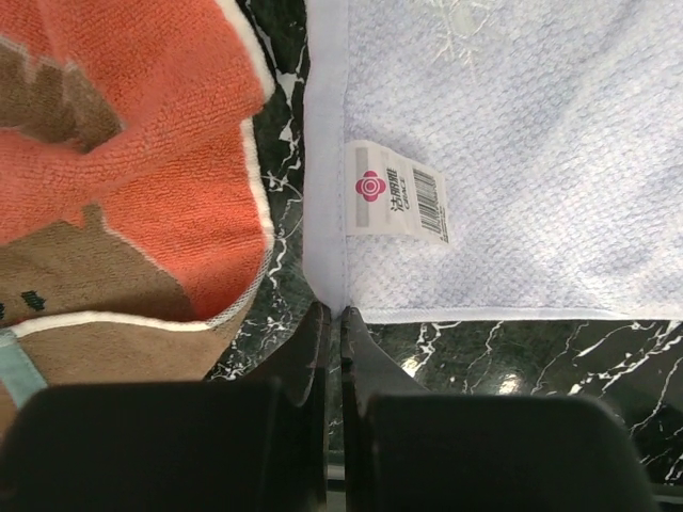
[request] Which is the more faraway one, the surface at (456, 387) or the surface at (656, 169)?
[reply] surface at (456, 387)
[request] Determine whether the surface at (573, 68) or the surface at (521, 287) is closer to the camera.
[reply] surface at (573, 68)
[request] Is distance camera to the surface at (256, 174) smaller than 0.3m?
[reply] yes
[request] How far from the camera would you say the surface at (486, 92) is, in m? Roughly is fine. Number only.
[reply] 0.17
